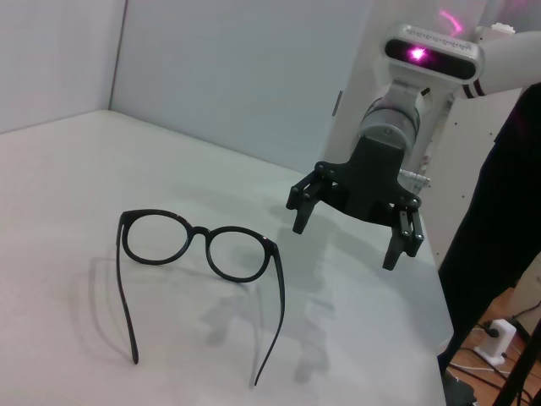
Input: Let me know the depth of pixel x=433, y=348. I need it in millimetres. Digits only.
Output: 478
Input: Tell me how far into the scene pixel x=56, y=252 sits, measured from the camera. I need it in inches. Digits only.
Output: 18.0
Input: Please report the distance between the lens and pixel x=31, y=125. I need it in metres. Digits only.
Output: 0.736
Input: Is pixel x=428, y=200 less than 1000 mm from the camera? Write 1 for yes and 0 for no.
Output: 0
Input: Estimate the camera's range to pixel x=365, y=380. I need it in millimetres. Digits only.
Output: 408
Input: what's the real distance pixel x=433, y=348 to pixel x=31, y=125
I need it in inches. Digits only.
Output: 23.7
